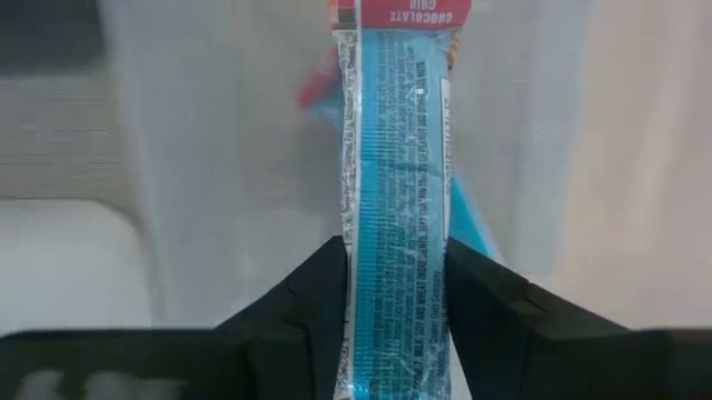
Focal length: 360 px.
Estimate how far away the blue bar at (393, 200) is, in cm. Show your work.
Actual size ≈ 2.9 cm
Edges: (342, 200), (450, 200)
Size in the image = 450 − 342 = 108 px
Distance = focal length × actual size / size in the image = 360 × 2.9 / 108 = 9.7 cm
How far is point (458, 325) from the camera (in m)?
0.09
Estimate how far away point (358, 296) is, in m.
0.09
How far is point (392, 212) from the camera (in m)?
0.09
